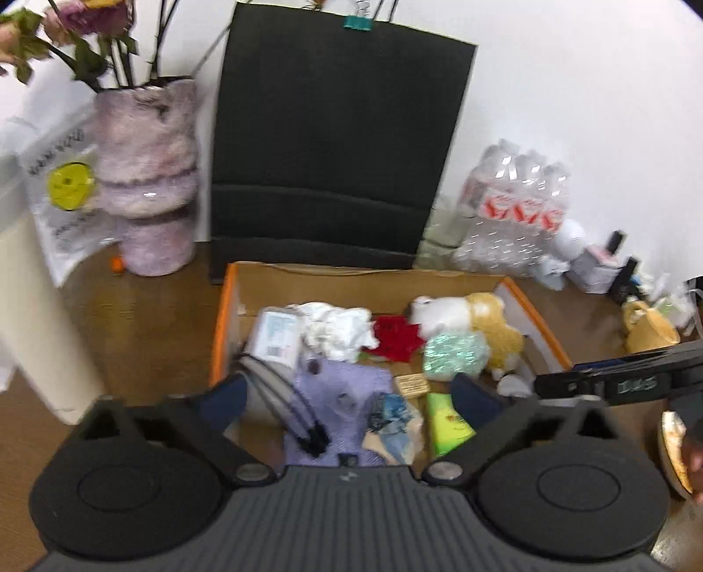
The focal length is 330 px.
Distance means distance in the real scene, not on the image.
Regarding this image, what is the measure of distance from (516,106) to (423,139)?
0.749ft

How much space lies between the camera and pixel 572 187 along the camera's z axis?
492mm

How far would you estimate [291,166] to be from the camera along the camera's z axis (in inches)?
12.66

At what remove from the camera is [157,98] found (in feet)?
0.772

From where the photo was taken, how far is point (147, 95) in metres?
0.227

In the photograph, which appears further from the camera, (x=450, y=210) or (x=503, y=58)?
(x=450, y=210)

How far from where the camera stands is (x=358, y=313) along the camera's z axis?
32.7 cm

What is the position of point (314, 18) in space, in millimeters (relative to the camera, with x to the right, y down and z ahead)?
(-35, -269, 233)

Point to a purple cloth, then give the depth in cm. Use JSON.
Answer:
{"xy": [338, 396], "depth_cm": 28.0}

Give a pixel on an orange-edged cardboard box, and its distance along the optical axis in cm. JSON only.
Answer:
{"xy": [223, 318], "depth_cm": 24.6}

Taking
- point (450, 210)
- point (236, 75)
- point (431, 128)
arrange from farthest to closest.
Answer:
point (450, 210) > point (431, 128) > point (236, 75)

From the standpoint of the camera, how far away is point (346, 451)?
236 millimetres

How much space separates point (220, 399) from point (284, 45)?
1.017 feet

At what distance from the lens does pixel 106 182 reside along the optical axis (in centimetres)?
27.3

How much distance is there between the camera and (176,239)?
36.6cm

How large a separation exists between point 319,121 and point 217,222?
15.8 cm

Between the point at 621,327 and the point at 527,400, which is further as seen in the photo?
the point at 621,327

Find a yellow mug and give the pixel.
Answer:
(646,330)

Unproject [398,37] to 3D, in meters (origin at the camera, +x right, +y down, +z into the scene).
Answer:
(0.047, -0.257, 0.250)

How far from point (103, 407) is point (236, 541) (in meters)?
0.063
